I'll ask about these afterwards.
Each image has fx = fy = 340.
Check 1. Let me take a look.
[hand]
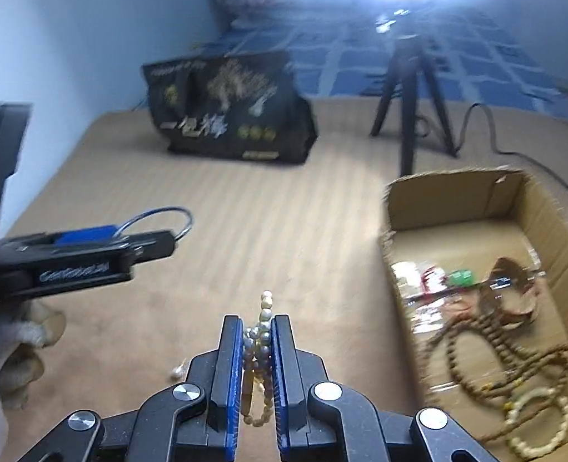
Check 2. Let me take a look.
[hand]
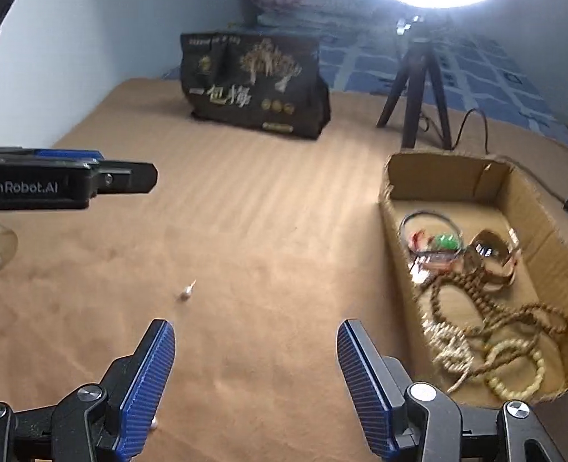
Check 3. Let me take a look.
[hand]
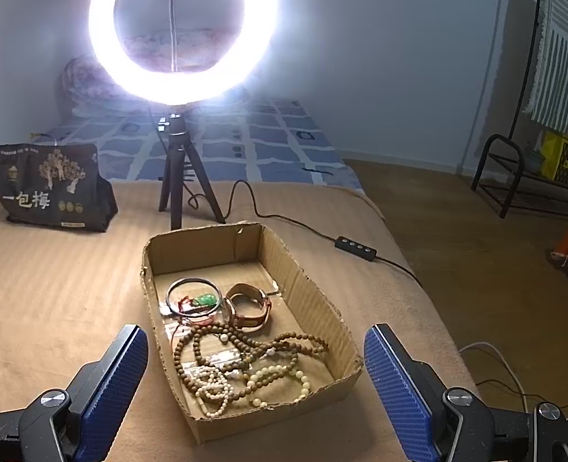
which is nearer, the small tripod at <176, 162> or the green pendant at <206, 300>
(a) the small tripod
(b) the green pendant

(b)

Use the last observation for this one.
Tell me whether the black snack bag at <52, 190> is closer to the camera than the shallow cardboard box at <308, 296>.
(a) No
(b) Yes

(a)

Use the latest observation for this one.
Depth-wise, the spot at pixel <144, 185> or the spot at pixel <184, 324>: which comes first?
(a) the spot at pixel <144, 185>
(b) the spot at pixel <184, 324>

(b)

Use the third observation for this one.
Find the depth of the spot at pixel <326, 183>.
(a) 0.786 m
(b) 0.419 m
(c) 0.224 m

(a)

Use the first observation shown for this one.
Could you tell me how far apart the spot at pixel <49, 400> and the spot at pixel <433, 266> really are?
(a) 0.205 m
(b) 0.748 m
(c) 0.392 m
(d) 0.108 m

(c)

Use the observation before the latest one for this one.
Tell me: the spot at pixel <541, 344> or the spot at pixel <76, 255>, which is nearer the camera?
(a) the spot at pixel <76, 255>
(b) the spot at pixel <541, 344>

(b)

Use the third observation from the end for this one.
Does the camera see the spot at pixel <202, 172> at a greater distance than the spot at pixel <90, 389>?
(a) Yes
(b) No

(a)

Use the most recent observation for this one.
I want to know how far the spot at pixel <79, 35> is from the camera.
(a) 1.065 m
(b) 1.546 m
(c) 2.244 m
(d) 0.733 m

(a)

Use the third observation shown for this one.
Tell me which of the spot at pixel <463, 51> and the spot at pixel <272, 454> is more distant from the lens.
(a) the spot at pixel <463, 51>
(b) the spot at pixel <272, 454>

(a)

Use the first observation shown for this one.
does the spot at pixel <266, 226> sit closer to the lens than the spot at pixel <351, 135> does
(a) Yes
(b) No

(a)

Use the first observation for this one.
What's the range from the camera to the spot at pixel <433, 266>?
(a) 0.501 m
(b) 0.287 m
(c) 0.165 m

(b)

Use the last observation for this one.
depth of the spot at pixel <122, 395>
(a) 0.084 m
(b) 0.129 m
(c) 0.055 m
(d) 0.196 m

(a)

